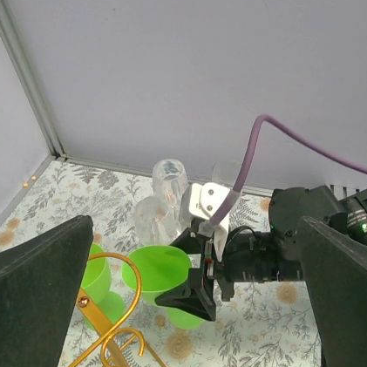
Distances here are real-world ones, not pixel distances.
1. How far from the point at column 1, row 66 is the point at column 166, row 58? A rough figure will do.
15 in
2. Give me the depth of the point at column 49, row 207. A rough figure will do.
32 in
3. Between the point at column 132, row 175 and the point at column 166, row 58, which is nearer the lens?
the point at column 166, row 58
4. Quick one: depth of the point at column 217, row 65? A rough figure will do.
26 in
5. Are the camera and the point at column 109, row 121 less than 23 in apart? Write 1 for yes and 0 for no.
0
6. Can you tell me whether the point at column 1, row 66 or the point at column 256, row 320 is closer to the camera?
the point at column 256, row 320
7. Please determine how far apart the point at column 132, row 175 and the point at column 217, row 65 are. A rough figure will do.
14 in
